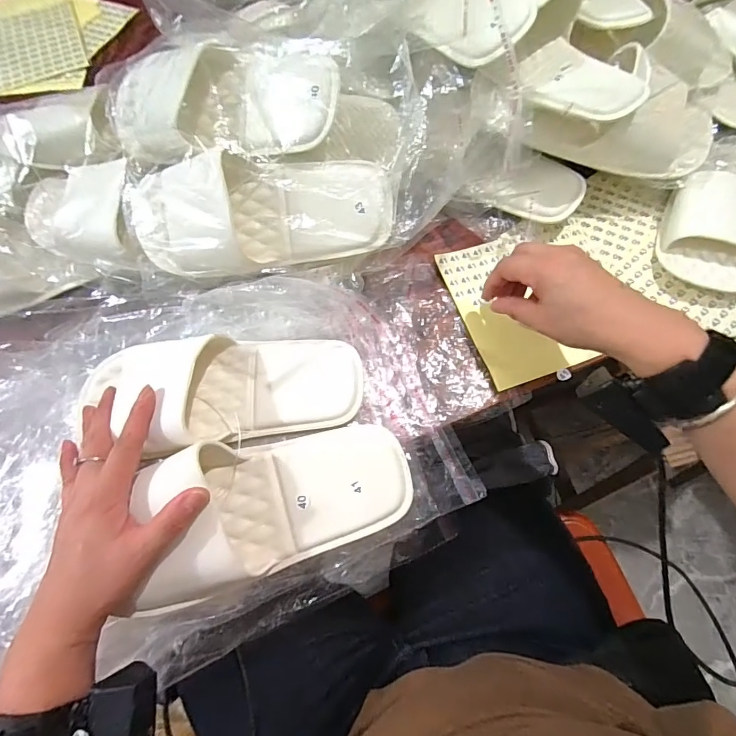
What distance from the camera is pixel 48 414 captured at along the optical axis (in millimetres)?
371

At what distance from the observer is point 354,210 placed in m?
0.370

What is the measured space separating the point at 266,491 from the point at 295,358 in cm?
11.9

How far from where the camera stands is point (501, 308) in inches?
14.65

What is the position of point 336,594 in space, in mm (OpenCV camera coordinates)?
(-28, 206, 375)

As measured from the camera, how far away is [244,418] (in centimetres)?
36.6

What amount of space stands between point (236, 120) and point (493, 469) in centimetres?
43.4

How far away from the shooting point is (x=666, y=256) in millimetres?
423

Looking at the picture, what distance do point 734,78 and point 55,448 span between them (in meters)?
0.795

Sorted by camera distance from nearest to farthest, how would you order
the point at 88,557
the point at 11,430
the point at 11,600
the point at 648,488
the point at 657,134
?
the point at 88,557 < the point at 11,600 < the point at 11,430 < the point at 657,134 < the point at 648,488

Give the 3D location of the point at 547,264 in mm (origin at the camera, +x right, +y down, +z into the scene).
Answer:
(137, -79, 314)

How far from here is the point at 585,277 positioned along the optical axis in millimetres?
303

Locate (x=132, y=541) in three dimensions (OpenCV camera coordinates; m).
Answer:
(-0.158, 0.116, 0.276)

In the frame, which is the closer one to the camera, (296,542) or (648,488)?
(296,542)

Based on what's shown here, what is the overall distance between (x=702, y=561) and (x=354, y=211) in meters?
1.137

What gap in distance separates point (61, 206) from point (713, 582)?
136.4 cm

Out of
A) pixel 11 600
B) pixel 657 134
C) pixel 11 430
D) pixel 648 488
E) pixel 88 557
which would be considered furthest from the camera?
pixel 648 488

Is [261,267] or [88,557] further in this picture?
[261,267]

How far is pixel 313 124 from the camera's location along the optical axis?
34.5 cm

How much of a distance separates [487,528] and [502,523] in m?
0.017

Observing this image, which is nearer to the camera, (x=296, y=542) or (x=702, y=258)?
(x=296, y=542)

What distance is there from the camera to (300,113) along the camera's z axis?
347 mm

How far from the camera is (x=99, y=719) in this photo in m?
0.246
